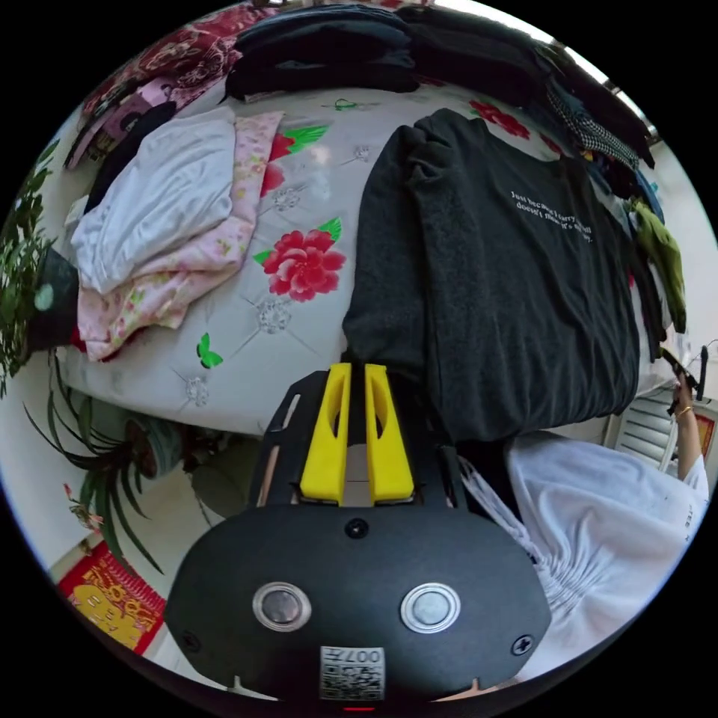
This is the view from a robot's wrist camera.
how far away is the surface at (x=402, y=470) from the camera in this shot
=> It's 6.6 cm away.
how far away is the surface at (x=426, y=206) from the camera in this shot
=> It's 17.3 cm away.
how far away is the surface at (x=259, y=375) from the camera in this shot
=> It's 19.0 cm away.
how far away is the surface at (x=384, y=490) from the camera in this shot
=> It's 6.0 cm away.
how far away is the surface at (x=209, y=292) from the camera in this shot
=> It's 18.8 cm away.
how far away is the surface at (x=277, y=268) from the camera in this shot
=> It's 18.9 cm away.
